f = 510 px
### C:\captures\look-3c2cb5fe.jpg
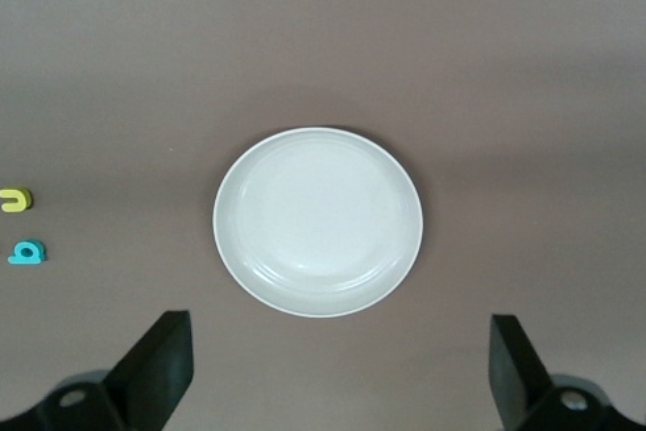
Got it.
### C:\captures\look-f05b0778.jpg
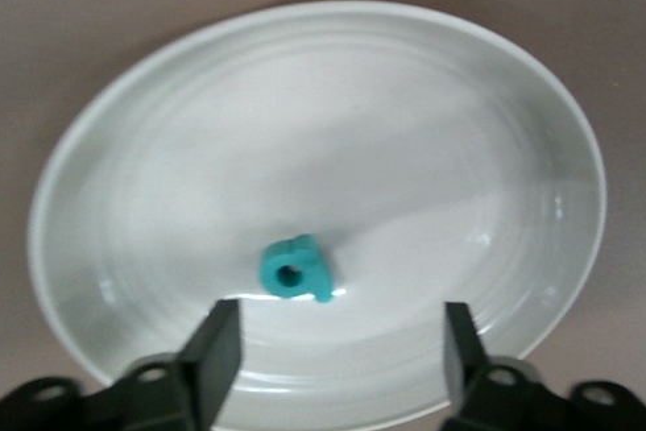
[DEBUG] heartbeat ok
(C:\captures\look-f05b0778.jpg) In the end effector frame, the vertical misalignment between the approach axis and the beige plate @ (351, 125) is 0.063 metres up.
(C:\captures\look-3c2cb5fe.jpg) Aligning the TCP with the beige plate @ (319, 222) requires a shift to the left.
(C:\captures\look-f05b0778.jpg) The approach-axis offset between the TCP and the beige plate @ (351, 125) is 0.021 metres.
